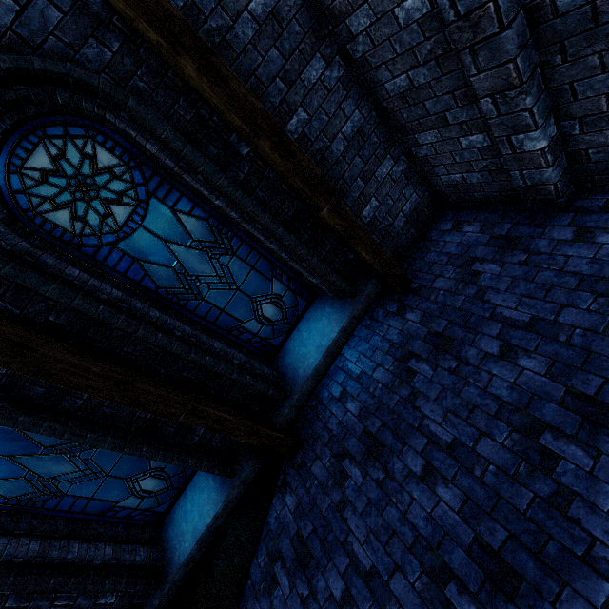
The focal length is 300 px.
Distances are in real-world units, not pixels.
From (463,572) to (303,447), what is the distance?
229 centimetres

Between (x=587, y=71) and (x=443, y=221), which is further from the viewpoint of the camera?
(x=443, y=221)

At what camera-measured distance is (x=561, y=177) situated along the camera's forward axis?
10.9 ft

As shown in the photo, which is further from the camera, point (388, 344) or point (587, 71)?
point (388, 344)

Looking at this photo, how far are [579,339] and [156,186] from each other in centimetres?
452

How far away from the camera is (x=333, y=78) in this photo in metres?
3.58

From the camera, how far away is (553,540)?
2.29 metres

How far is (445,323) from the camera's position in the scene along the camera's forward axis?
382 centimetres

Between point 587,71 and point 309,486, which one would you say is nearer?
point 587,71

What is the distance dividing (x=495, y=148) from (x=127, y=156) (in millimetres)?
4042

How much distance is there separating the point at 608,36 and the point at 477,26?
0.93 m

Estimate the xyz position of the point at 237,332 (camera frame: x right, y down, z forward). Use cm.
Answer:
(-95, 40, 433)

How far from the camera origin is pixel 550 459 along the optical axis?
2.53 m

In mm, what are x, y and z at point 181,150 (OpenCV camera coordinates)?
(-1152, -1436, 2846)

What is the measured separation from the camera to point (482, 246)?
4008 mm

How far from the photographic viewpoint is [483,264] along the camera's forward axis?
3.87 metres

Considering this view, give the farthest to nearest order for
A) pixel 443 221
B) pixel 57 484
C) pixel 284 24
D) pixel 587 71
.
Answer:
pixel 443 221, pixel 57 484, pixel 284 24, pixel 587 71

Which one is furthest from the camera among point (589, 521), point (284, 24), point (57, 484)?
point (57, 484)

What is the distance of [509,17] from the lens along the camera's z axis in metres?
2.37

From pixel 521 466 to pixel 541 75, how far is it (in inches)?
136

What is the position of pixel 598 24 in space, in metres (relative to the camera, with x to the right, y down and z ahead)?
(2.18, -2.08, 2.26)

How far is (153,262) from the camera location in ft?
11.7

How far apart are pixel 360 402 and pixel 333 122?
360cm
